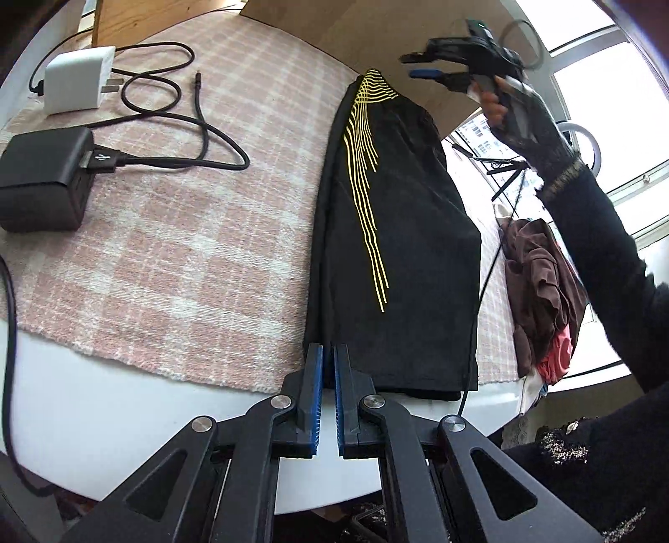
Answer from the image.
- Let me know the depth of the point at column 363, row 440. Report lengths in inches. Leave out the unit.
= 2.5
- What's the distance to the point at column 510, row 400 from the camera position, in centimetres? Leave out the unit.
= 34.1
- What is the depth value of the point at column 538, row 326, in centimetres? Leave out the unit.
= 41.7
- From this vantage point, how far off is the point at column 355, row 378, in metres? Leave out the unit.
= 0.093
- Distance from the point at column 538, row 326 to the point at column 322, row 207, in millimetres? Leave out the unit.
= 530
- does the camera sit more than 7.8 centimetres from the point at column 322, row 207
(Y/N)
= Y
